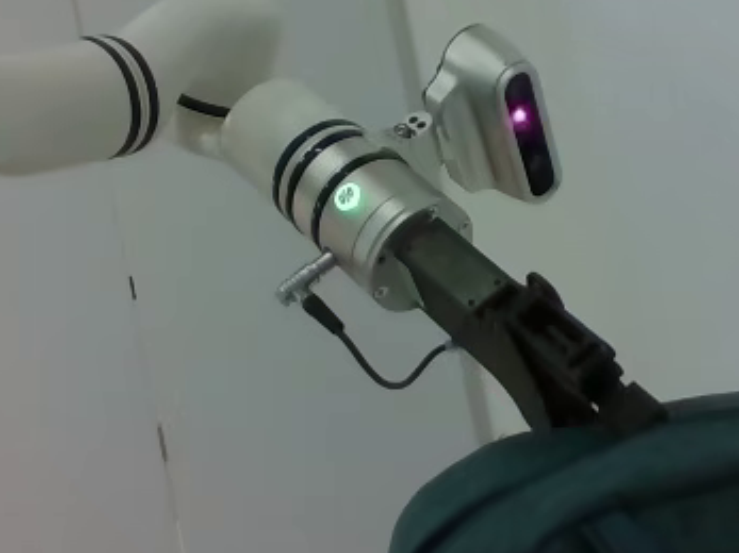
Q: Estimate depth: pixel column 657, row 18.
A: Approx. 94 cm.
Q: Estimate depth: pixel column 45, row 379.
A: Approx. 142 cm.
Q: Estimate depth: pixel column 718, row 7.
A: Approx. 86 cm.
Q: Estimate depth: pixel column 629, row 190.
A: Approx. 102 cm.
